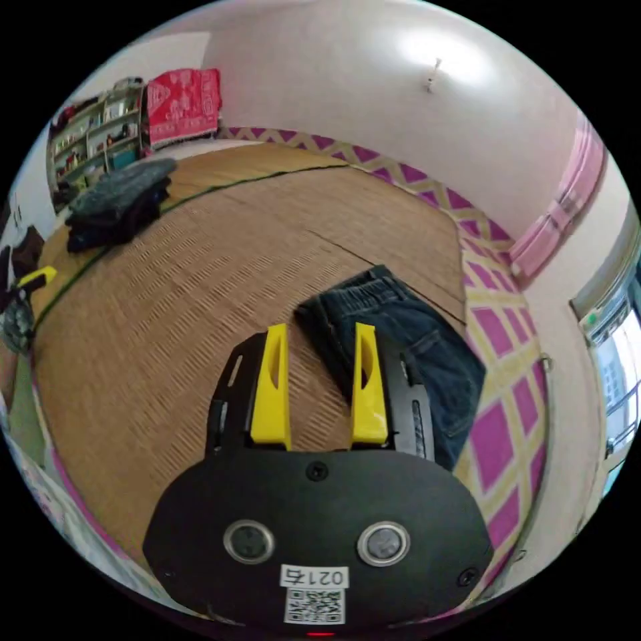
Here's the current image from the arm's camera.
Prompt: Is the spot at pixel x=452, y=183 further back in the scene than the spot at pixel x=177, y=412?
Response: Yes

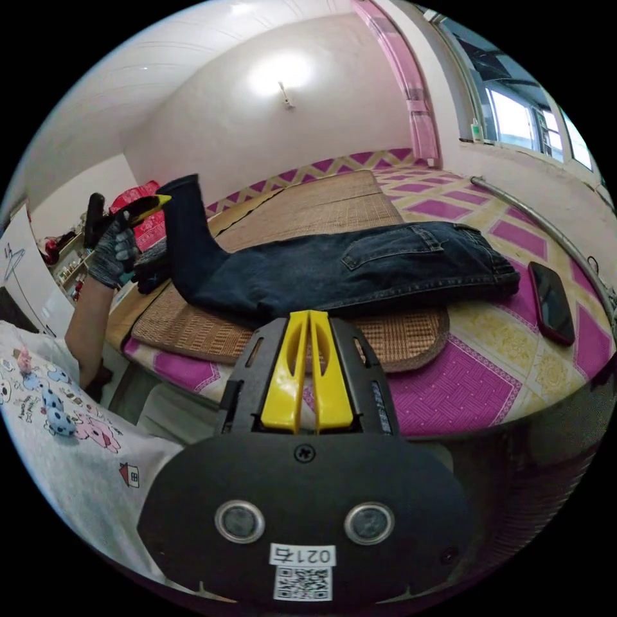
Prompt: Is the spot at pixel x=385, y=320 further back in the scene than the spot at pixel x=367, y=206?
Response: No

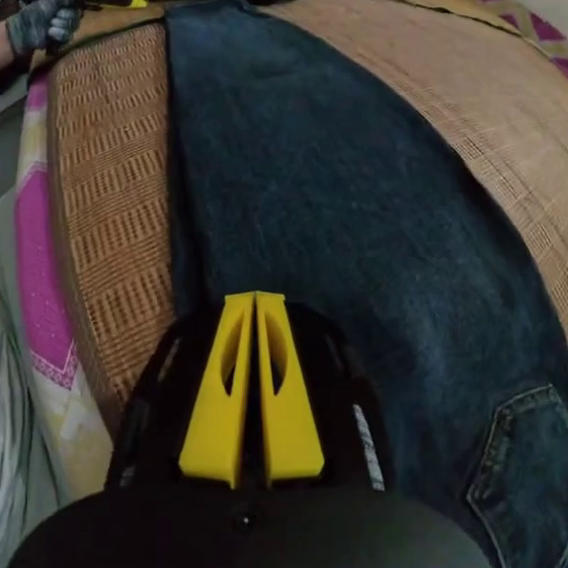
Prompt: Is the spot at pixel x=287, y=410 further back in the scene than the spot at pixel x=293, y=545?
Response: Yes

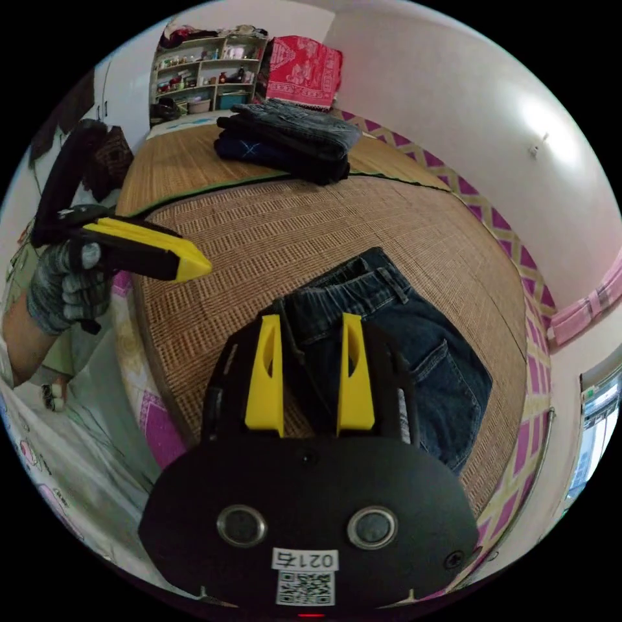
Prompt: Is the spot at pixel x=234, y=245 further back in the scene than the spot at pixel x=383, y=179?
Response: No

